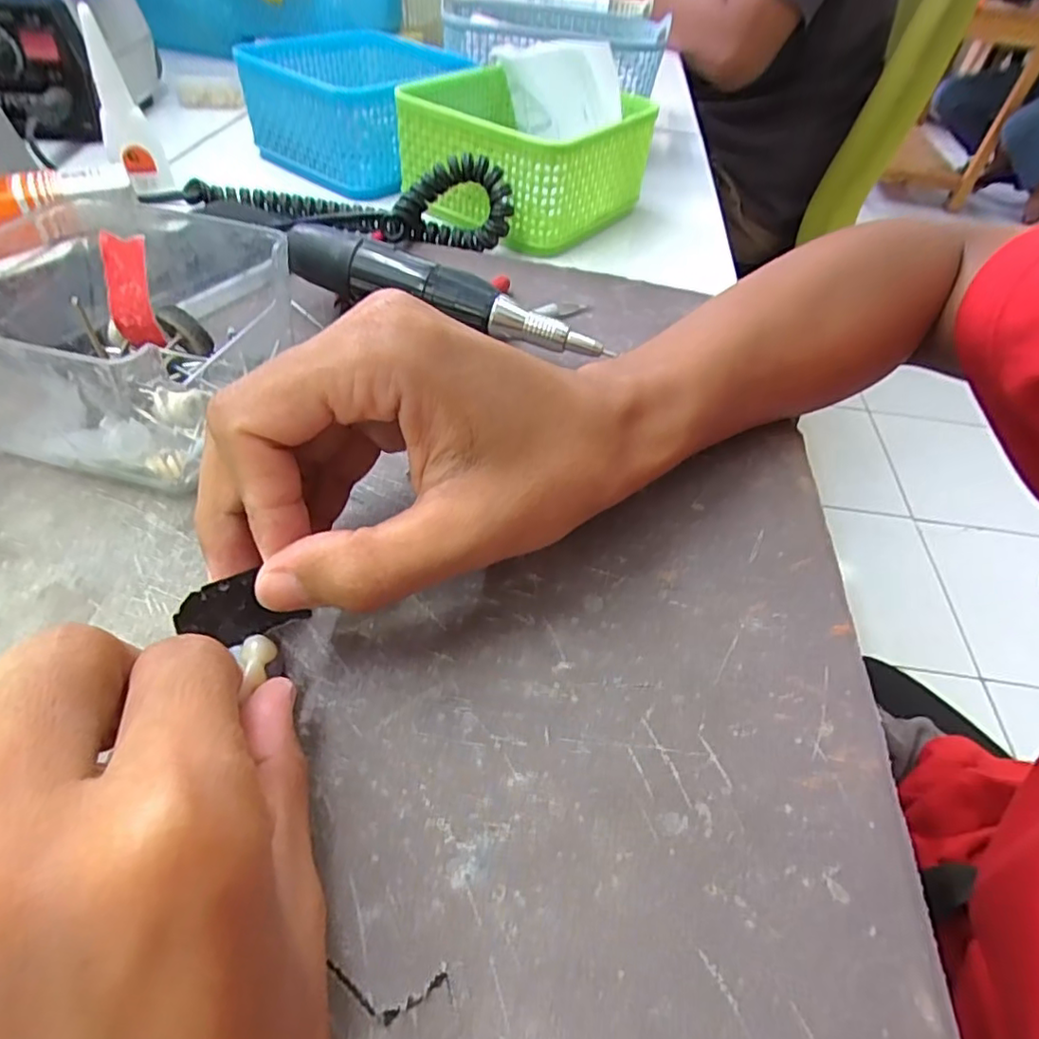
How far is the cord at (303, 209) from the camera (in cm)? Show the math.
Edge pixels: (142, 195), (510, 226)
Real span ≈ 22.2 cm
Apparent span = √((510 − 142)² + (226 − 195)²) = 369 px
Focal length ≈ 610 px
Depth = focal length × real span / apparent span = 610 × 22.2 / 369 = 36.7 cm
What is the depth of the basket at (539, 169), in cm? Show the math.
Edge pixels: (399, 154), (649, 154)
Real span ≈ 16.6 cm
Apparent span = 649 − 399 = 250 px
Depth = focal length × real span / apparent span = 610 × 16.6 / 250 = 40.5 cm
